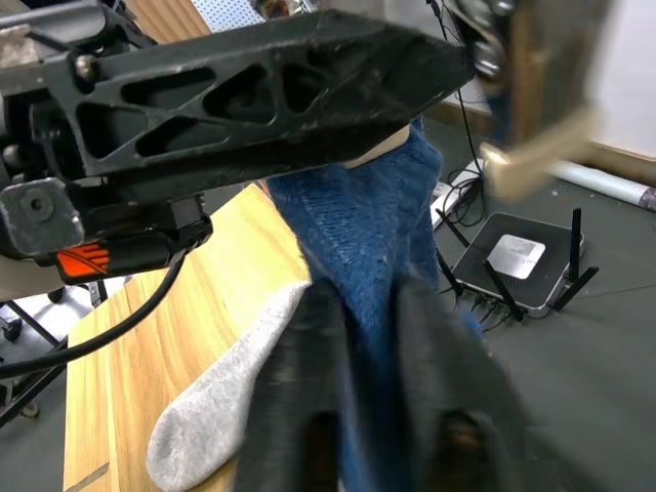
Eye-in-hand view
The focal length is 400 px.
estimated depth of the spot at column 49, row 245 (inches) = 3.0
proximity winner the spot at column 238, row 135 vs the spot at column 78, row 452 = spot at column 238, row 135
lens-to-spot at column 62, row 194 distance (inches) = 2.9
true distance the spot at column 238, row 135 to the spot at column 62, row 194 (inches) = 1.4
